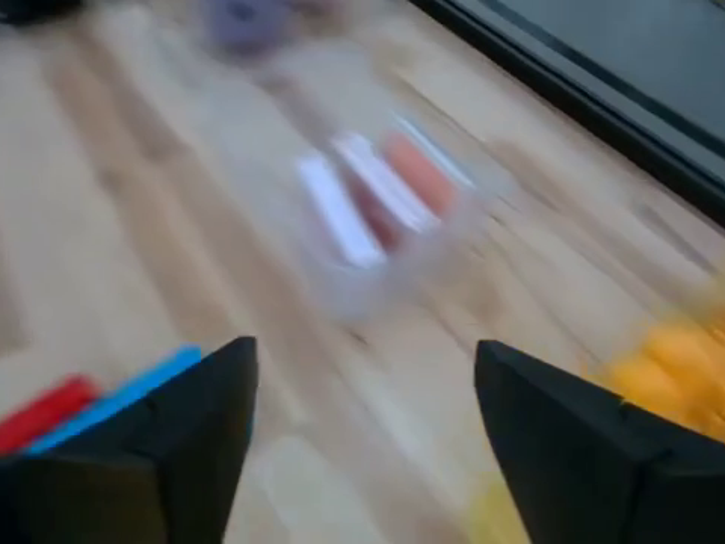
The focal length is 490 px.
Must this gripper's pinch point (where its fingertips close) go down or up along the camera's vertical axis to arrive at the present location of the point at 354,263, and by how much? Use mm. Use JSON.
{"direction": "up", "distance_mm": 24}

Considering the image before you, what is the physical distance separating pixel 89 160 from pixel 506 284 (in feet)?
1.187

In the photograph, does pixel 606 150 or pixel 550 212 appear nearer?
pixel 550 212

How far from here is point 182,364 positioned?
0.931 feet

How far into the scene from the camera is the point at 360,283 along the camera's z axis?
0.295m

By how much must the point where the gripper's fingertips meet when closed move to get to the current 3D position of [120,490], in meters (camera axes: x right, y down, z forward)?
(-0.026, 0.003, -0.062)

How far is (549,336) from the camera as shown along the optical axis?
1.150 feet

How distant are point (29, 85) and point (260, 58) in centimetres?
23.2

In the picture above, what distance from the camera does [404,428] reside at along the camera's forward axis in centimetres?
30.6

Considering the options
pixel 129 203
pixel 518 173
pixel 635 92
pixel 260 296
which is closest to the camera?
pixel 260 296

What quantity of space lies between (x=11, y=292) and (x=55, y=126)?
0.181m

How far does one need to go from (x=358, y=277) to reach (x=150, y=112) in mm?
299

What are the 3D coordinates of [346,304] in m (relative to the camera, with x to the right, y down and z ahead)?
(-0.011, 0.022, 0.330)

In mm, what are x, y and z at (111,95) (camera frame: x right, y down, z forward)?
(-245, -172, 460)

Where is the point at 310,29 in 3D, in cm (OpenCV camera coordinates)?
(-5.8, -26.8, 54.0)

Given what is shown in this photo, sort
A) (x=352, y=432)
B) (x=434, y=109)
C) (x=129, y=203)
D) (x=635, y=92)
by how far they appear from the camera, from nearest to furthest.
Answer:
(x=352, y=432)
(x=129, y=203)
(x=434, y=109)
(x=635, y=92)

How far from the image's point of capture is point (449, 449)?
302 mm

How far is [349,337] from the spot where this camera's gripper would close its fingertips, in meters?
0.230

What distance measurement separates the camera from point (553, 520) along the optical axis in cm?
8.0

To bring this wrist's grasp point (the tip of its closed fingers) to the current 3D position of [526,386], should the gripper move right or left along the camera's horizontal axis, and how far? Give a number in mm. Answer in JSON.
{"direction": "right", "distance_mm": 26}

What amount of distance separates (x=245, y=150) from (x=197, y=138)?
1.88 inches

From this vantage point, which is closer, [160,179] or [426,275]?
[426,275]

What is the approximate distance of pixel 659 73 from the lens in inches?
80.73

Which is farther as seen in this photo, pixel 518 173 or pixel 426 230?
pixel 518 173

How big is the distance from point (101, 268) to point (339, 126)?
0.789 feet

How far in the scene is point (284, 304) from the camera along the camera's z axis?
348mm

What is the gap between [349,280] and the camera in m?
0.288
